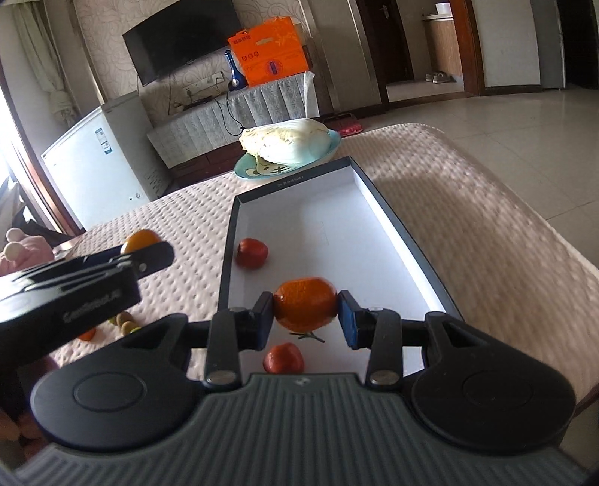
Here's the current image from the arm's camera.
A snug case is made for the small red fruit seen at x=252, y=252 and another for the orange bag seen at x=269, y=51. Which case should the gripper reach for to store the small red fruit seen at x=252, y=252, the bigger box or the smaller box?
The smaller box
Which would take more copies to span the length of a table: the small red fruit seen at x=252, y=252 or the orange bag seen at x=269, y=51?
The small red fruit
